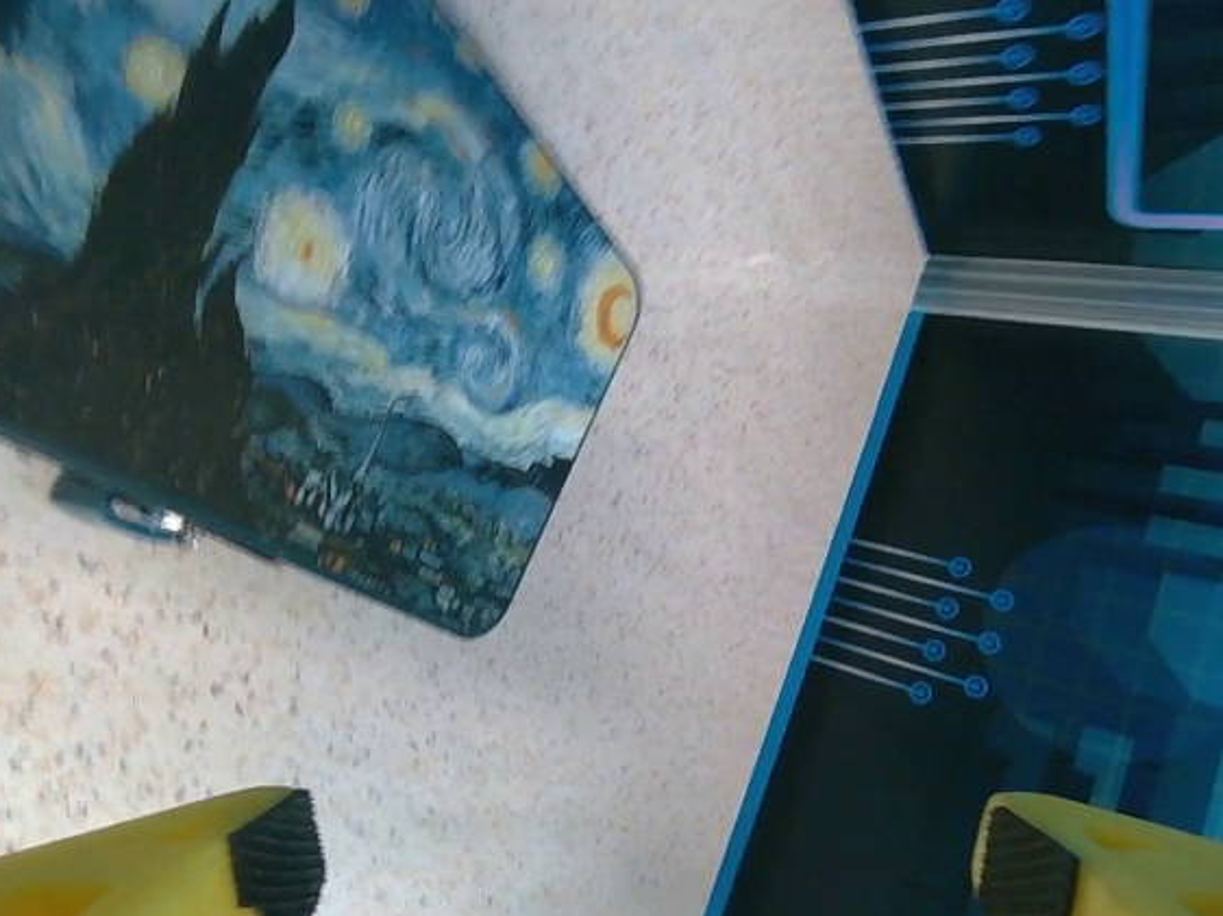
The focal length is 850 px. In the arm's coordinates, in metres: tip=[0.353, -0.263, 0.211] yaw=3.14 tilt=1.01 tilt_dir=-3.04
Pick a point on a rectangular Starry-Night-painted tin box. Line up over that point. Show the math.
Rectangular Starry-Night-painted tin box: at (270, 273)
Where the gripper would land: left of the picture
Error right in the picture ~ 0.047 m
Error up in the picture ~ 0.050 m
Picture right, in the arm's axes = (cos(yaw), sin(yaw)) = (cos(3.14), sin(3.14)) = (-1.000, 0.002)
Picture up, in the arm's axes = (-sin(yaw), cos(yaw)) = (-0.002, -1.000)
Move = error right * picture right + error up * picture up = 0.047 * (-1.000, 0.002) + 0.050 * (-0.002, -1.000) = (-0.047, -0.050) m
Goal = tip + move = (0.353, -0.263) + (-0.047, -0.050) = (0.306, -0.313) m
Distance to move = sqrt((-0.047)**2 + (-0.050)**2) = 0.069 m
Lined up before the move (within 0.02 m)? 0.069 >= 0.02, so no
